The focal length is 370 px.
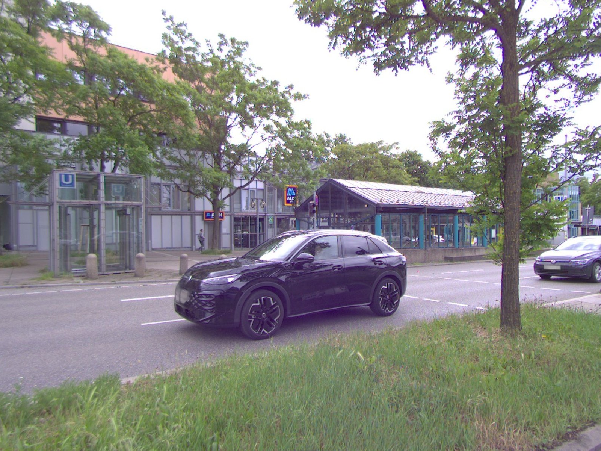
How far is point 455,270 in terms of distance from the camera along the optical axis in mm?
15047

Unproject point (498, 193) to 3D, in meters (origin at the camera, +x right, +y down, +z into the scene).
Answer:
(2.49, -0.38, 4.59)

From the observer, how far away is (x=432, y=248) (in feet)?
69.7

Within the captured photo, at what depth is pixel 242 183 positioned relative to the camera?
26.5 m

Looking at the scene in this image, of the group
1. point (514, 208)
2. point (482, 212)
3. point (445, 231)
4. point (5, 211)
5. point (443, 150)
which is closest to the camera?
point (514, 208)

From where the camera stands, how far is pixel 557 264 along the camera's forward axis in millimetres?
12033

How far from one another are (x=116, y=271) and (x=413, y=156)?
60508mm

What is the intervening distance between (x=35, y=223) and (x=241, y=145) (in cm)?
1390

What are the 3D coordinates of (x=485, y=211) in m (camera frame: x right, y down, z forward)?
(2.34, -0.17, 4.63)

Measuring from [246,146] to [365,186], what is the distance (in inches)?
322

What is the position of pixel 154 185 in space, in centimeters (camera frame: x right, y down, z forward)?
(-1102, -292, 2824)

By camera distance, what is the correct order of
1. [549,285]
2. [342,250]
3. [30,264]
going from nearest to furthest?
1. [342,250]
2. [549,285]
3. [30,264]

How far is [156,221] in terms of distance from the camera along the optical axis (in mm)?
28102

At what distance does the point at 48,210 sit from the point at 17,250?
29.8ft

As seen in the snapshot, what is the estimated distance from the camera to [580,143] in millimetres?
4034

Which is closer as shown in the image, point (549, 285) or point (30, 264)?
point (549, 285)

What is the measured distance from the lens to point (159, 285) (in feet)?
36.2

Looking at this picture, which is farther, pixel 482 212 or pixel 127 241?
pixel 127 241

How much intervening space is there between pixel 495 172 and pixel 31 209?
27296mm

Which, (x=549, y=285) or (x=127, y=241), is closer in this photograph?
(x=549, y=285)

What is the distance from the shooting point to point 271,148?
26875 millimetres

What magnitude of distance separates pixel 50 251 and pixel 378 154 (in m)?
24.5

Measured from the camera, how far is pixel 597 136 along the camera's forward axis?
392 cm
